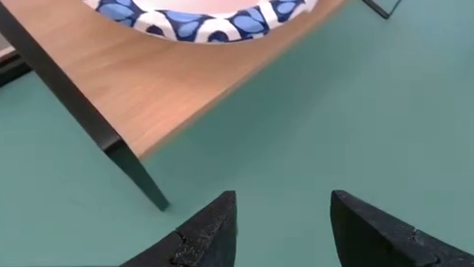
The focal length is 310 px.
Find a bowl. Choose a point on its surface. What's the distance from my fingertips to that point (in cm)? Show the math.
Where the fingertips would meet: at (284, 205), depth ≈ 11.0 cm
Bowl: at (224, 16), depth ≈ 17.1 cm
Ahead = object depth - fingertip depth = 17.1 - 11.0 = 6.1 cm
Right of the fingertips ≈ -2.7 cm
Down from the fingertips ≈ -9.2 cm
Total distance = sqrt(ahead^2 + right^2 + down^2) = sqrt(6.1^2 + (-2.7)^2 + (-9.2)^2) = 11.4 cm
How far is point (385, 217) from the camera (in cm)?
8.2
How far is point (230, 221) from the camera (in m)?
0.087
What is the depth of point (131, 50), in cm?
22.1
